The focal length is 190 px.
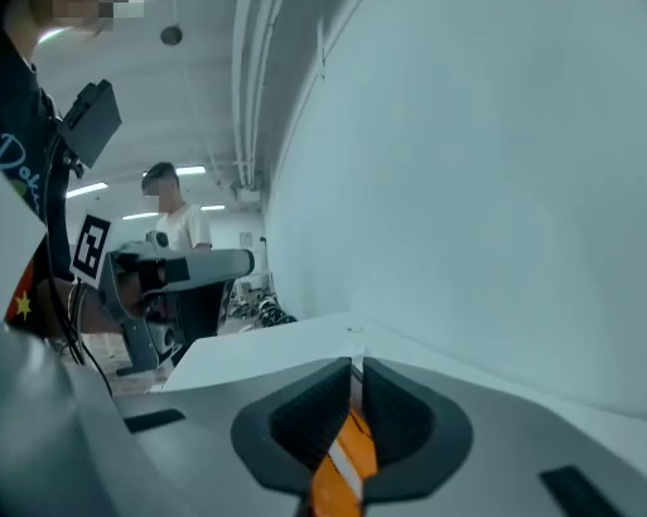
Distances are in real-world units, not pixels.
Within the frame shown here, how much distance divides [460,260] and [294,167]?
4.091 feet

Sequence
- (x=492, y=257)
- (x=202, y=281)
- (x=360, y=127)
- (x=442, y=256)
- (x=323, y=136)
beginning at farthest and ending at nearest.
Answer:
(x=323, y=136) > (x=360, y=127) > (x=442, y=256) > (x=492, y=257) > (x=202, y=281)

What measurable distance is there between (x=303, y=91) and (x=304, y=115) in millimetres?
196

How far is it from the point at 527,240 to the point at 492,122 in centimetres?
20.2

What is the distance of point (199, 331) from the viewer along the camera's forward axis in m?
0.170

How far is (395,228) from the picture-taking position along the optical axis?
0.475 metres

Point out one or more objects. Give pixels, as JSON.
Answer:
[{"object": "packet", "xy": [336, 478]}, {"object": "person", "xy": [173, 208]}]

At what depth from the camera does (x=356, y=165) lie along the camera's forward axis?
60.8 cm

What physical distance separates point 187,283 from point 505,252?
406 mm

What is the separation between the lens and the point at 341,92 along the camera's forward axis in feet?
2.070

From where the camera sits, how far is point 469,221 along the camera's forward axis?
279 mm

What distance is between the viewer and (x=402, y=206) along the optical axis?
43.6cm

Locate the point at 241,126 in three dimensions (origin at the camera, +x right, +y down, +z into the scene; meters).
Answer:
(-0.818, -1.251, 1.597)

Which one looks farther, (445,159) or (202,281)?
(445,159)

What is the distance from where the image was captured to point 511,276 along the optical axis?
0.216 metres

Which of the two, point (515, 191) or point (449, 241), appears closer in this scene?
point (515, 191)

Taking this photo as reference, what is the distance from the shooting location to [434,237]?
360 mm

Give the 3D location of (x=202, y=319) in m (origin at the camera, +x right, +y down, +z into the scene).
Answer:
(-0.120, 0.058, 0.171)
